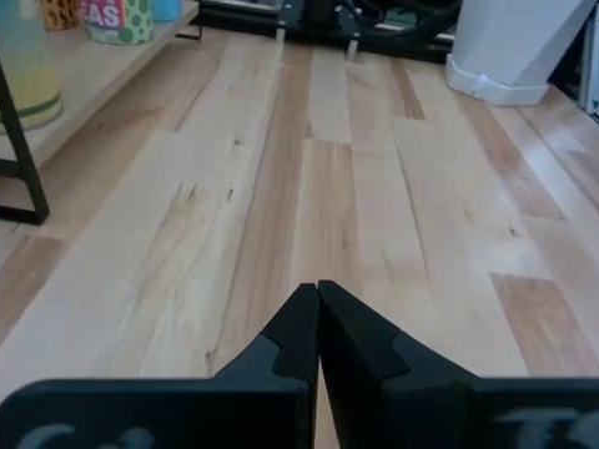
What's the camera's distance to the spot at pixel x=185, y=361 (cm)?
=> The spot at pixel x=185, y=361 sits about 19.1cm away.
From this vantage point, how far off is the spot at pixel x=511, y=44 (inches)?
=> 19.0in.
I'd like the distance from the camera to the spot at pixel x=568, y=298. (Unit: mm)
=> It's roughly 266mm from the lens.
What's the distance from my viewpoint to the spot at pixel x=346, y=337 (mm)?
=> The camera is 75mm from the spot at pixel x=346, y=337.
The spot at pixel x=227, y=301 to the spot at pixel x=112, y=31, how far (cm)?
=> roughly 29.0cm
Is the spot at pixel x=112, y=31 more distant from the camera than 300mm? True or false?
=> True
